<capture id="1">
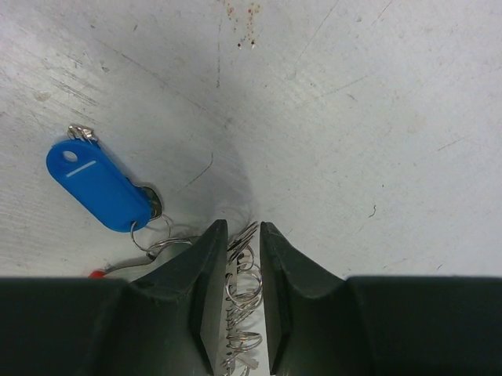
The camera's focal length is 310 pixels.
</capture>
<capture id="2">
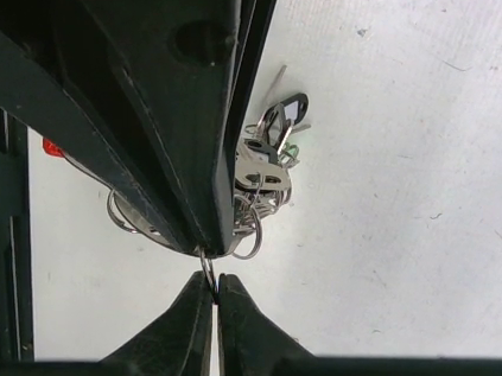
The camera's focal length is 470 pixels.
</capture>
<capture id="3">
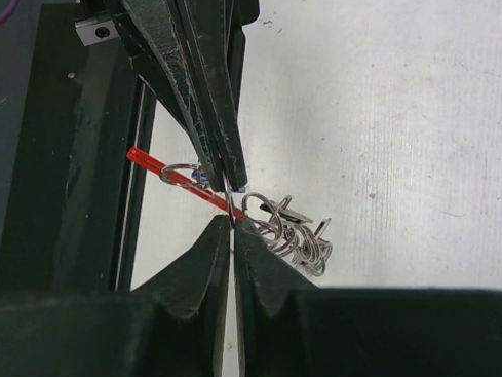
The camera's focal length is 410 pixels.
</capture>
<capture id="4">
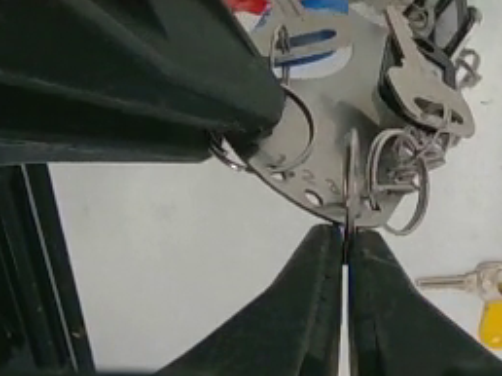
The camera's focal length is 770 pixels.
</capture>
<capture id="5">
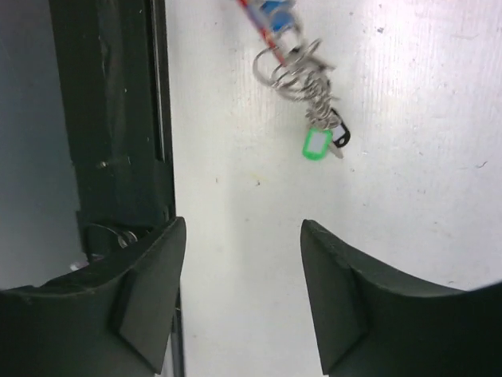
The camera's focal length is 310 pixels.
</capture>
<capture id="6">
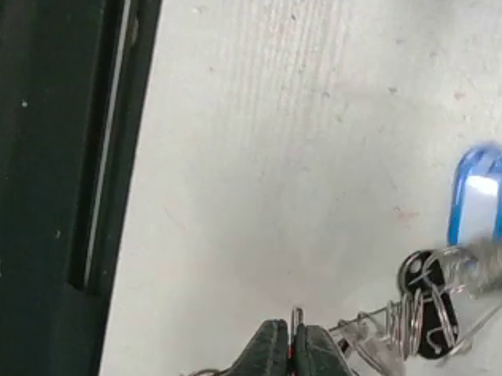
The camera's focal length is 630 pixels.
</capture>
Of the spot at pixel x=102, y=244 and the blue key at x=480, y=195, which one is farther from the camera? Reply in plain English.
Of the blue key at x=480, y=195 and the spot at pixel x=102, y=244, the one sitting further away is the spot at pixel x=102, y=244.

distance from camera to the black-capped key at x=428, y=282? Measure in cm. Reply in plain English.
Looking through the camera, the black-capped key at x=428, y=282 is about 26.1 cm away.

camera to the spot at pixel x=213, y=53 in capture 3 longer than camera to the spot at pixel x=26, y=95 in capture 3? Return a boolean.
False

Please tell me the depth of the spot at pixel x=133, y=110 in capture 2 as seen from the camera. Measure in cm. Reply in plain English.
In camera coordinates, the spot at pixel x=133, y=110 in capture 2 has a depth of 9.0 cm.

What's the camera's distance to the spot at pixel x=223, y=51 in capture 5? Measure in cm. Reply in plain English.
The camera sees the spot at pixel x=223, y=51 in capture 5 at a depth of 33.2 cm.

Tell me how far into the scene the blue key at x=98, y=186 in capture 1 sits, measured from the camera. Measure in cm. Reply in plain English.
Looking through the camera, the blue key at x=98, y=186 in capture 1 is about 12.3 cm away.

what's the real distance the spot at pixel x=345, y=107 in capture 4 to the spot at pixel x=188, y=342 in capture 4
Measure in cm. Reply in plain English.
The direct distance between the spot at pixel x=345, y=107 in capture 4 and the spot at pixel x=188, y=342 in capture 4 works out to 33.6 cm.

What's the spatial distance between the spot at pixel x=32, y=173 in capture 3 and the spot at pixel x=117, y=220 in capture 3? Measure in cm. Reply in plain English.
The Euclidean distance from the spot at pixel x=32, y=173 in capture 3 to the spot at pixel x=117, y=220 in capture 3 measures 11.5 cm.

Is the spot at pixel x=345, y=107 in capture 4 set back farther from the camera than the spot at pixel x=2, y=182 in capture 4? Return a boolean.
False

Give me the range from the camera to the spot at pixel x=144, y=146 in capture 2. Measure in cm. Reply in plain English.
The camera is separated from the spot at pixel x=144, y=146 in capture 2 by 9.8 cm.

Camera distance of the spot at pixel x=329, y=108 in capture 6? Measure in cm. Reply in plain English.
The spot at pixel x=329, y=108 in capture 6 is at a depth of 26.9 cm.

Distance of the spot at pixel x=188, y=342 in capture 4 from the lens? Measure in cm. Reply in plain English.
Relative to the camera, the spot at pixel x=188, y=342 in capture 4 sits at a depth of 47.7 cm.

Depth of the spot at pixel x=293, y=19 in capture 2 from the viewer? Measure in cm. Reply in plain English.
The spot at pixel x=293, y=19 in capture 2 sits 31.5 cm from the camera.

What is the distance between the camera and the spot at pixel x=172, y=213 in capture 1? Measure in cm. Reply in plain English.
The z-distance from the camera to the spot at pixel x=172, y=213 in capture 1 is 14.7 cm.

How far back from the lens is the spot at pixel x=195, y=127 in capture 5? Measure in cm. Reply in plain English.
The camera is separated from the spot at pixel x=195, y=127 in capture 5 by 36.3 cm.

